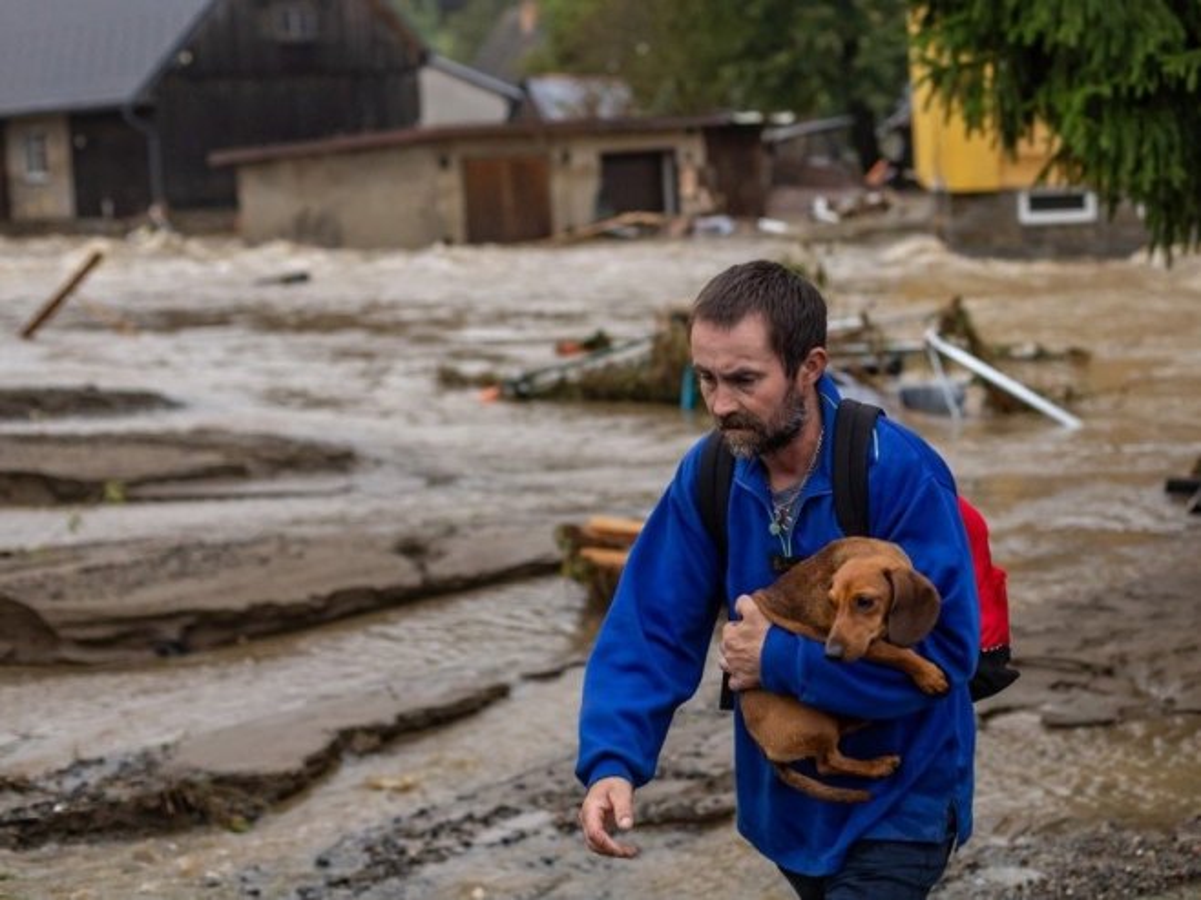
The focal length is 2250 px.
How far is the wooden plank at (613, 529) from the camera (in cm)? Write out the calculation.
Edge pixels: (583, 526), (641, 531)
Real span ≈ 25.0 cm
Apparent span = √((641 − 583)² + (531 − 526)²) = 58 px
Depth = focal length × real span ÷ apparent span = 2250 × 25.0 ÷ 58 = 969.8 cm
